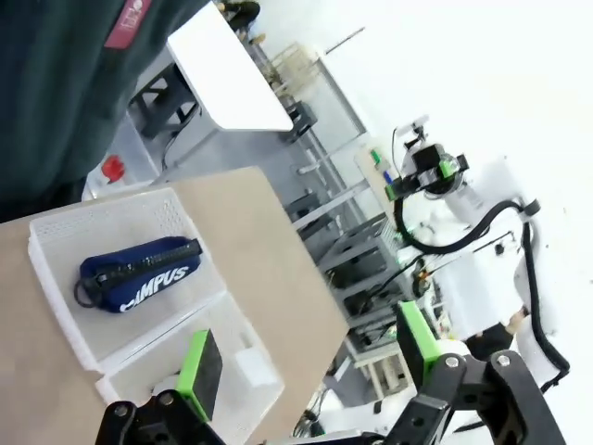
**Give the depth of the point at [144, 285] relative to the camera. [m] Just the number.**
0.455

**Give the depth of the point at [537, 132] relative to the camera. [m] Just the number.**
3.217

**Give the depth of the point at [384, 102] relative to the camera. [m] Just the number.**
3.856

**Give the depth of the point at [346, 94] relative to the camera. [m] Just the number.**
3.105

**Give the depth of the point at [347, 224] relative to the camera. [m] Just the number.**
3.662

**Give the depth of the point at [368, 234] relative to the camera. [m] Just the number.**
2.609

